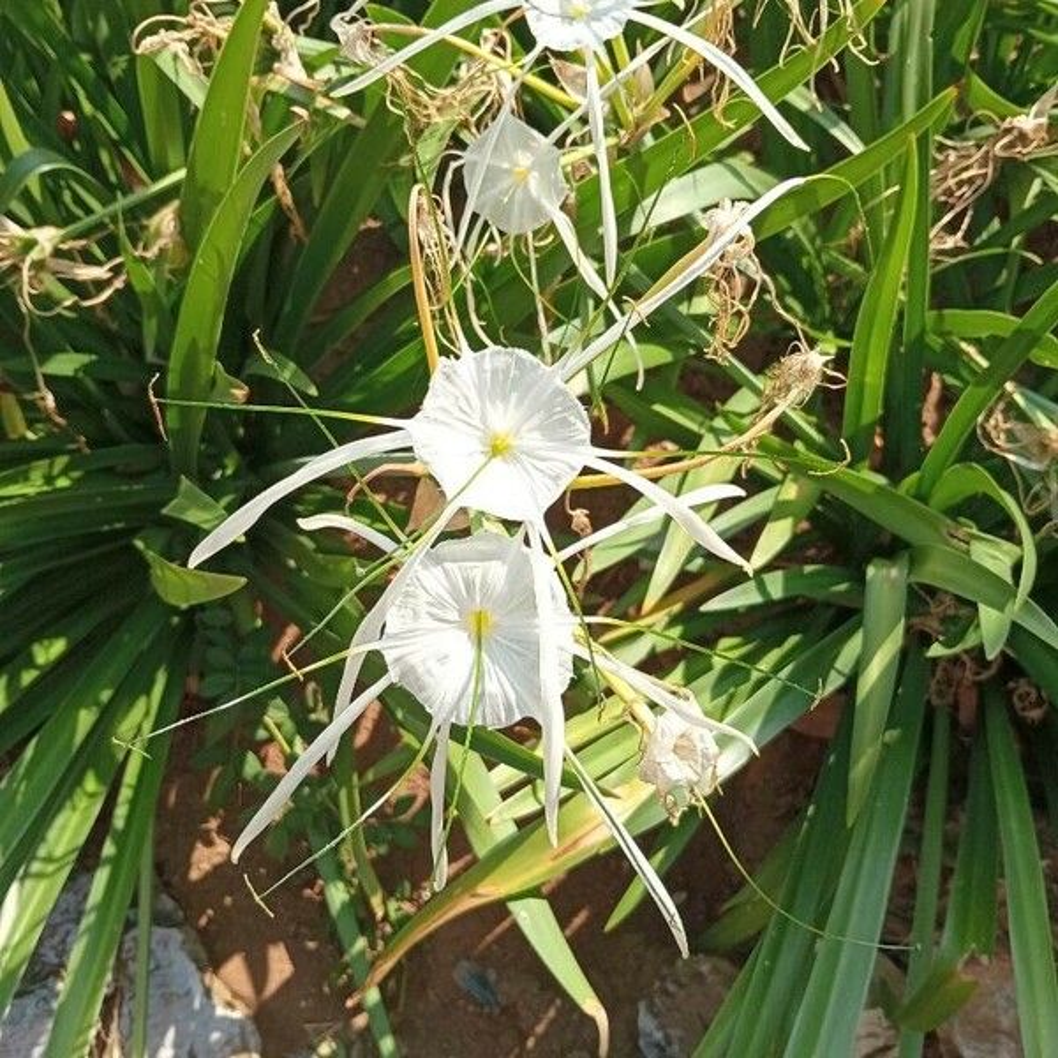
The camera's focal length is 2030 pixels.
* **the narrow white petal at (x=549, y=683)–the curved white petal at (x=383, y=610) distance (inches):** 2.2
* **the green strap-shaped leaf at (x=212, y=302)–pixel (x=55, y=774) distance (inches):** 8.4
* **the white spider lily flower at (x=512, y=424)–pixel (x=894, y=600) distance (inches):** 13.9
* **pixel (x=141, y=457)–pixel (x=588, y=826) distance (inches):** 10.4
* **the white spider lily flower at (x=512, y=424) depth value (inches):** 21.9
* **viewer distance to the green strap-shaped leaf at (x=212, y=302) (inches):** 30.9
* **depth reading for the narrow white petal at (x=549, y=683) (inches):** 21.8
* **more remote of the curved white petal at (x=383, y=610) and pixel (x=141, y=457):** pixel (x=141, y=457)
